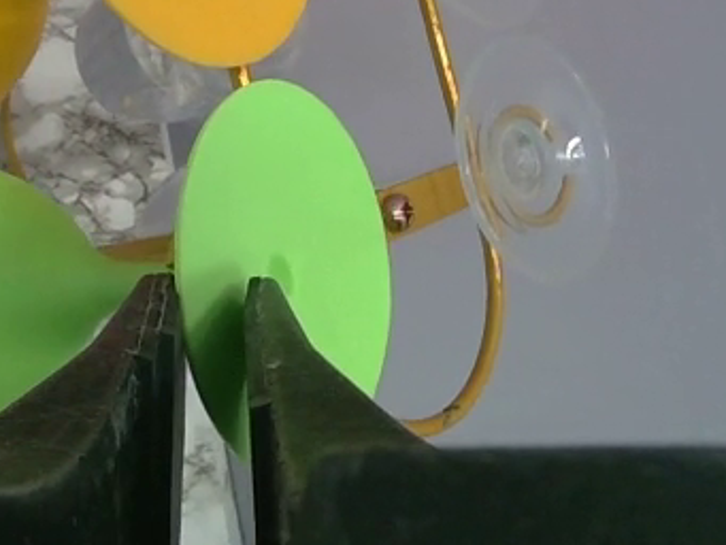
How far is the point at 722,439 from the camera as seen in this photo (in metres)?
0.393

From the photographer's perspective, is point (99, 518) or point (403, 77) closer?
point (99, 518)

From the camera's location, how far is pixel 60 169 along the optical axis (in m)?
0.492

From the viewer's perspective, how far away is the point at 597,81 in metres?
0.394

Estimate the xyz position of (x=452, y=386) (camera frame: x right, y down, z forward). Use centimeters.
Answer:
(4.8, 6.2, 48.7)

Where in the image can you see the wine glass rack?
(488, 309)

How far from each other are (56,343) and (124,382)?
11.5 cm

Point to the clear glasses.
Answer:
(533, 160)

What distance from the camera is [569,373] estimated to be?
1.434 ft

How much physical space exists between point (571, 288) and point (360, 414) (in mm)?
356

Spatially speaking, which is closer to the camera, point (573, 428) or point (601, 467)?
point (601, 467)

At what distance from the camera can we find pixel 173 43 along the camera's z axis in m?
0.140

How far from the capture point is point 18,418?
81 millimetres

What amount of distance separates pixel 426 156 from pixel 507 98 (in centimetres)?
23.1

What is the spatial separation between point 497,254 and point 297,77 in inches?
12.33

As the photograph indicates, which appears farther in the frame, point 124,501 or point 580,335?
point 580,335

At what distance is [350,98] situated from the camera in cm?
49.0

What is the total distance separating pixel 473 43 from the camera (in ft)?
0.763

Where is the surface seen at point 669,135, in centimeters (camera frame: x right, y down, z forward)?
(13.2, -6.1, 38.0)
